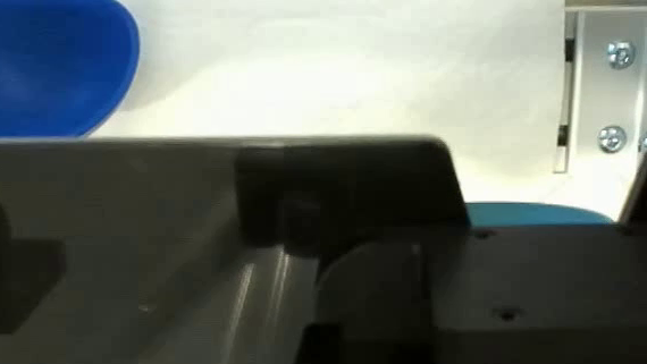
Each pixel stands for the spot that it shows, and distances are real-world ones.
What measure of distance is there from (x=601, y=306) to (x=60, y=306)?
112mm

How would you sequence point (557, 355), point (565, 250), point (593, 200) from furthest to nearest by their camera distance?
point (593, 200) → point (565, 250) → point (557, 355)

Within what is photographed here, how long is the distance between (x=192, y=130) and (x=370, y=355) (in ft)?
0.795

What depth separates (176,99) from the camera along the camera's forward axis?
38.0 cm

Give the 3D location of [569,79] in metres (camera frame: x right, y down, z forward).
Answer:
(0.114, -0.048, 0.382)

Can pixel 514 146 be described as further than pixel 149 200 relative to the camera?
Yes

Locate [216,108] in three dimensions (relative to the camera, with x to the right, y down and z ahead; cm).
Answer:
(-4.6, -3.2, 37.9)

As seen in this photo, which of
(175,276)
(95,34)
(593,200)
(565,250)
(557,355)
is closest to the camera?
(557,355)

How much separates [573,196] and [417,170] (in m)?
0.249

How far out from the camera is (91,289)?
18.0cm

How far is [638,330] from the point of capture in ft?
0.428

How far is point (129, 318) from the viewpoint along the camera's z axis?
0.182 metres

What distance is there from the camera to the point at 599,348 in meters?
0.132

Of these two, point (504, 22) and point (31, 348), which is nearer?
point (31, 348)

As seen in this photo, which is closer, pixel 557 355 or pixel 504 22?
pixel 557 355

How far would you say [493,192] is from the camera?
38.9cm

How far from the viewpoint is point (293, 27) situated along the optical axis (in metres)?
0.379

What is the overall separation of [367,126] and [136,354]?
21.2 centimetres

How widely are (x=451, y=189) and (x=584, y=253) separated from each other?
0.030 m

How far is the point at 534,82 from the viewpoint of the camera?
374 millimetres

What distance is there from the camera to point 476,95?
0.375m

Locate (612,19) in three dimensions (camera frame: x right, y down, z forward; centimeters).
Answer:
(12.9, -7.3, 36.8)

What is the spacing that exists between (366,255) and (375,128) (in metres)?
0.217
